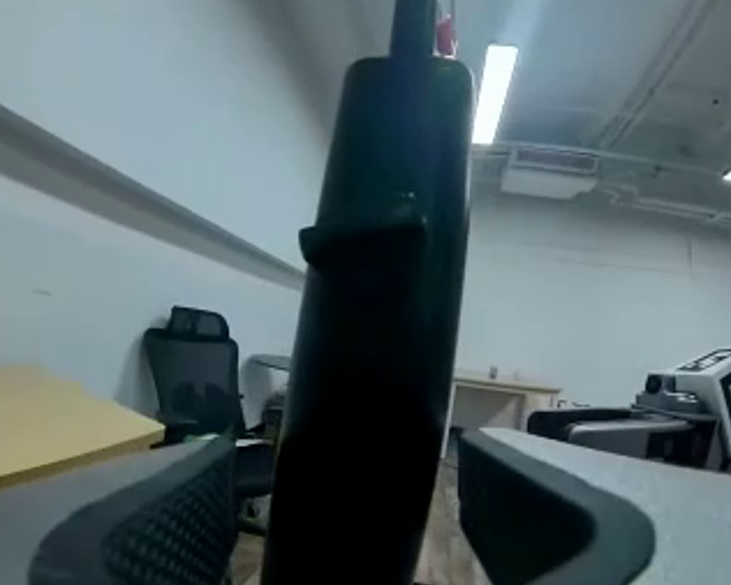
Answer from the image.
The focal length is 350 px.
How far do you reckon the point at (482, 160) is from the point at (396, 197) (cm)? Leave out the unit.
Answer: 451.1
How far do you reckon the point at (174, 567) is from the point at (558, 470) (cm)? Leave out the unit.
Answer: 10.1
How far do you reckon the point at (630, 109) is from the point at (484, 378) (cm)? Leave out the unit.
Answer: 310.5
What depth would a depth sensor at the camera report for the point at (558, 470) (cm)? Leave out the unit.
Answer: 7.7
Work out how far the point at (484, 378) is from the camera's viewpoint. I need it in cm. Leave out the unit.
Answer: 349.2
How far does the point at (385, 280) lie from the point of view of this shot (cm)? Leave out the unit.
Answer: 8.9
